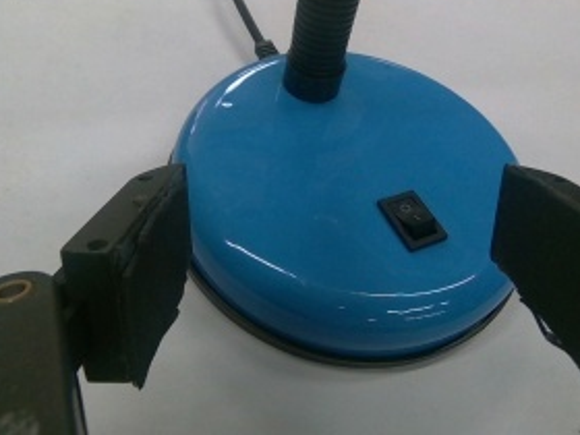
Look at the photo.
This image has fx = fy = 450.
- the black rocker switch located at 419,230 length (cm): 2
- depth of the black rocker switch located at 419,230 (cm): 14
